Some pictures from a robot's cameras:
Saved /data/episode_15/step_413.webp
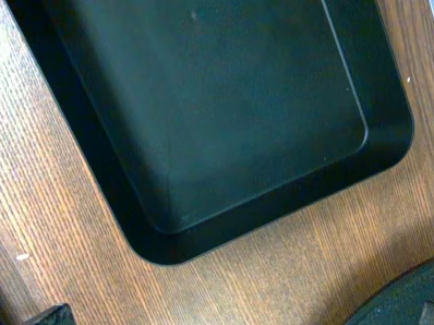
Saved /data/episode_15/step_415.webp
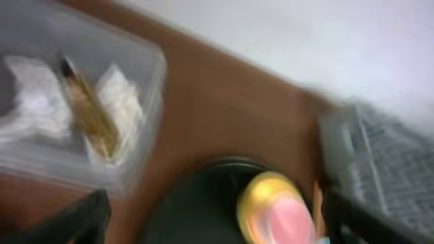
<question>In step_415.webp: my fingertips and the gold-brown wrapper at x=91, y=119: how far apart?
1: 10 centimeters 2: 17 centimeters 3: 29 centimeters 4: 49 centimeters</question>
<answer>3</answer>
